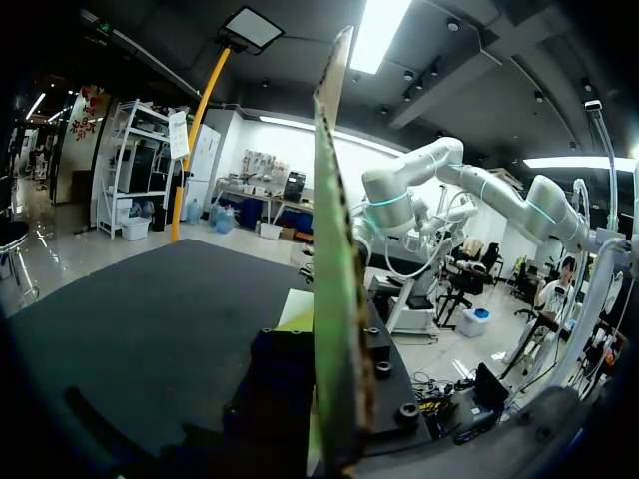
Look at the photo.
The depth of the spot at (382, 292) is 80.6 inches.
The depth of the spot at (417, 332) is 64.1 inches.
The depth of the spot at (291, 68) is 121.0 inches.
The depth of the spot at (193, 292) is 14.9 inches.
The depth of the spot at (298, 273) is 25.9 inches.
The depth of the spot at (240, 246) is 122.0 inches.
